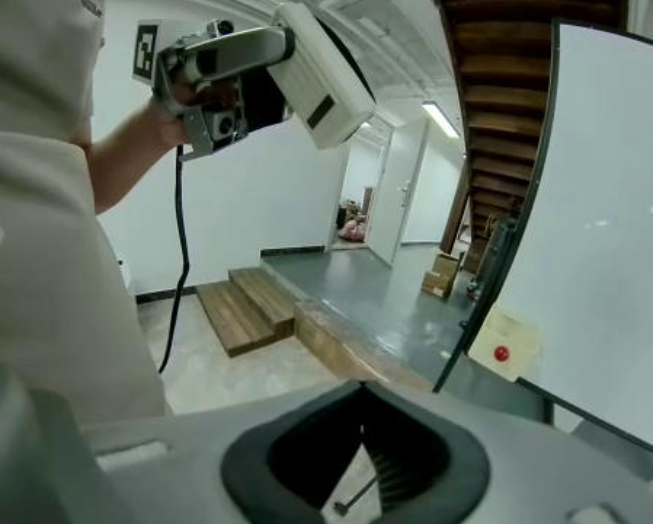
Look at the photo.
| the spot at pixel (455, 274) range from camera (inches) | 81.4 |
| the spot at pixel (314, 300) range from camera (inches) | 65.2 |
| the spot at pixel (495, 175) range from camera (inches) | 78.4 |
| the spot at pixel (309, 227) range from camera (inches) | 102.9 |
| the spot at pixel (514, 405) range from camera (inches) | 31.0 |
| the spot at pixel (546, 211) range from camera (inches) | 12.1 |
